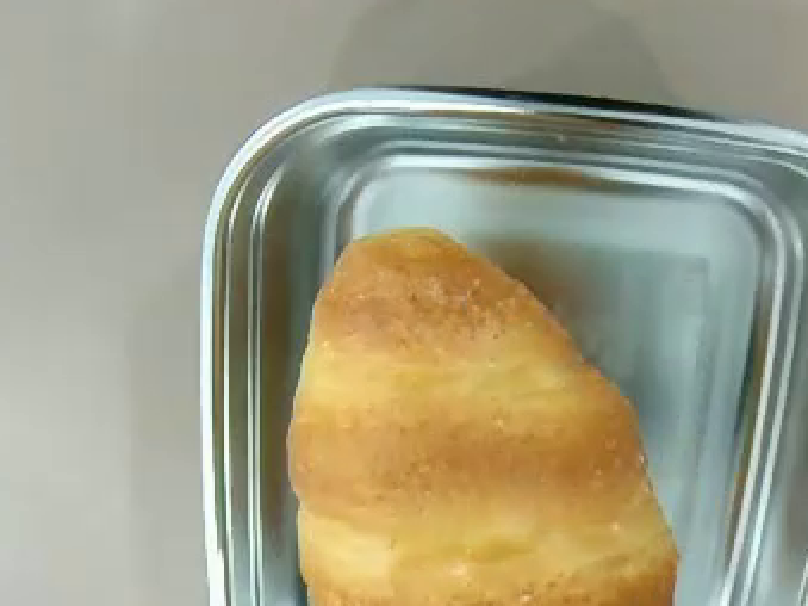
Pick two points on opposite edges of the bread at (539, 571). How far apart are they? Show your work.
Physical span ~ 4.8 cm
Edges: (308, 599), (677, 556)
Apparent span = sqrt((677 - 308)**2 + (599 - 556)**2) = 371 px
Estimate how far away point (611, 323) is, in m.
0.199
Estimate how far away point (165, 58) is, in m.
0.190
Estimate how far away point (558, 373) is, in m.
0.105
